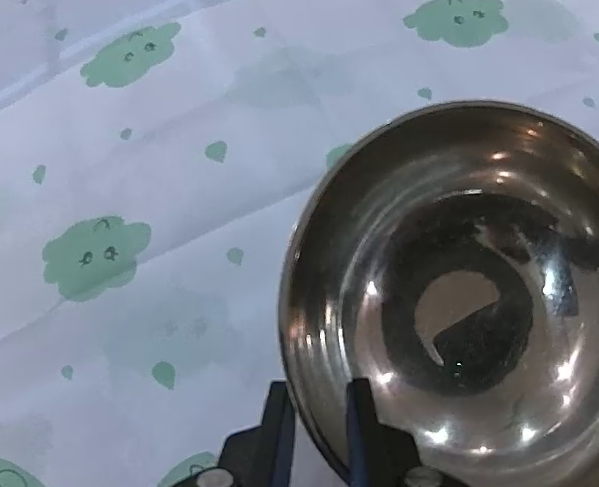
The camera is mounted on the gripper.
* **the spot at pixel (45, 168) distance to camera:** 0.235 m
* **the spot at pixel (360, 477) distance to camera:** 0.079 m
* **the spot at pixel (489, 181) depth (from camera):** 0.139 m
